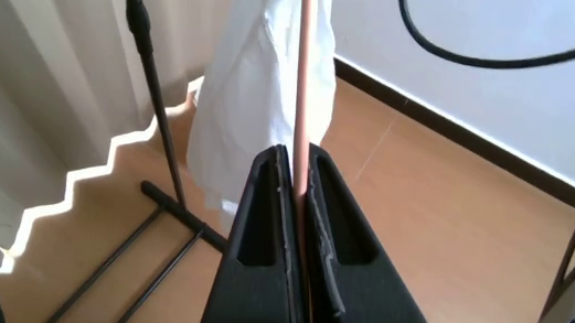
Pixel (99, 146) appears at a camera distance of 1.190 metres.
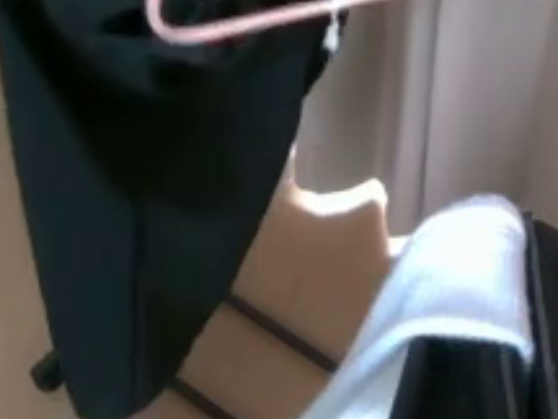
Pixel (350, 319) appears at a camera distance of 1.276 metres.
